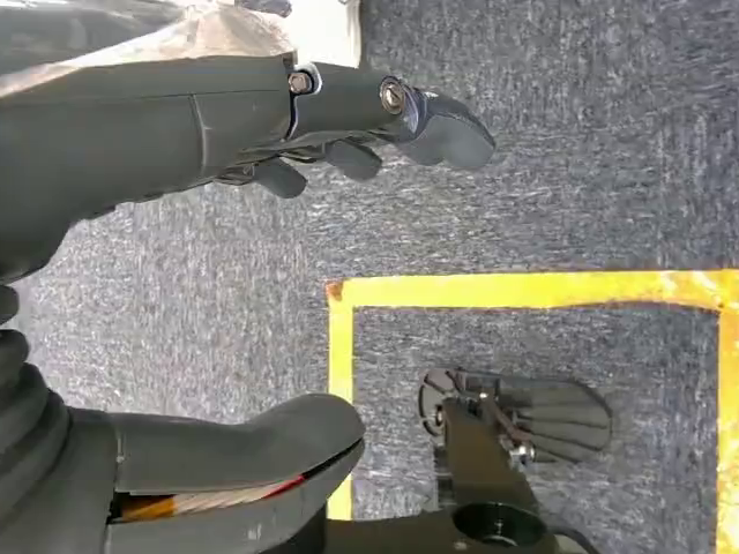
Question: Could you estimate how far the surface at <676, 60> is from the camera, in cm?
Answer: approximately 53.9 centimetres

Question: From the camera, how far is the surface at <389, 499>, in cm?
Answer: approximately 71.9 centimetres

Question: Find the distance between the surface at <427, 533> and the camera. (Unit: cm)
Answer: approximately 25.7 centimetres

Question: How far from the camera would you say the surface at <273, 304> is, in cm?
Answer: approximately 84.3 centimetres

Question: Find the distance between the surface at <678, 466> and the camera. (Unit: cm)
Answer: approximately 52.9 centimetres

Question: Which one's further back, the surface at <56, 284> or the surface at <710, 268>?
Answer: the surface at <56, 284>

